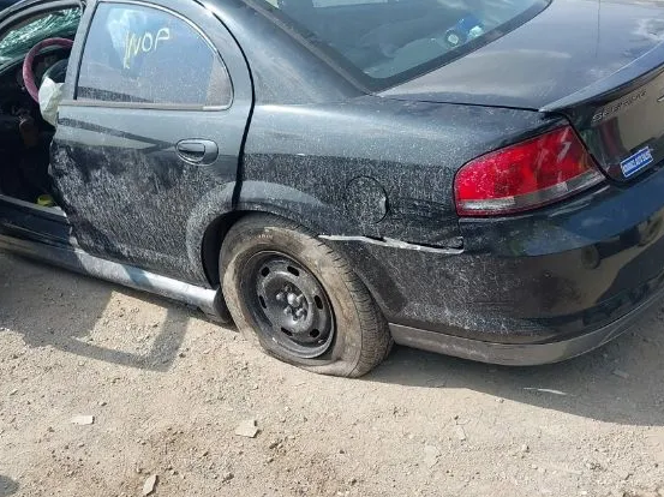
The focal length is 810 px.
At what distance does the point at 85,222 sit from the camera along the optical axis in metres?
3.70

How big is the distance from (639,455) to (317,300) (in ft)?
3.89

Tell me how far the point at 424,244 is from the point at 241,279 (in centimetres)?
91

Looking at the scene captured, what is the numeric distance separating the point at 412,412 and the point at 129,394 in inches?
45.6

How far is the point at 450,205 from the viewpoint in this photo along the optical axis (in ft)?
8.21

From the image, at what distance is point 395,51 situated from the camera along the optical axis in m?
2.96

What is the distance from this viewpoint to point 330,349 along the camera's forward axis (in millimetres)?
3124

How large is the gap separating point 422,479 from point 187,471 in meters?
0.81

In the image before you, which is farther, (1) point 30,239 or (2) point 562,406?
(1) point 30,239

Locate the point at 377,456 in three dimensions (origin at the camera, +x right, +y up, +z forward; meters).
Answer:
(0.15, -0.71, 2.79)

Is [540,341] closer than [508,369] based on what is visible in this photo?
Yes

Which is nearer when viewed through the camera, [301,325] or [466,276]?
[466,276]

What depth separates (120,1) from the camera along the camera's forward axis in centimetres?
337

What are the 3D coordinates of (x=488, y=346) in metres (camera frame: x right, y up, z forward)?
(0.51, -0.32, 2.72)

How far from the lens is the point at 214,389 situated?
323 cm

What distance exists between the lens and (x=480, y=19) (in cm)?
324

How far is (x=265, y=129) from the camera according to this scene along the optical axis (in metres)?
2.85

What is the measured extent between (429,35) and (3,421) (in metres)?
2.27

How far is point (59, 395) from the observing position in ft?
10.9

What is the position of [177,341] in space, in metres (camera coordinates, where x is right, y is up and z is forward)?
(-0.69, -0.42, 3.58)

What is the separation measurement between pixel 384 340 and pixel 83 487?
1.19 m

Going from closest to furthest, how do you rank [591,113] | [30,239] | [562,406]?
[591,113] → [562,406] → [30,239]

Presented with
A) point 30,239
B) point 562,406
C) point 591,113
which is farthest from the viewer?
point 30,239
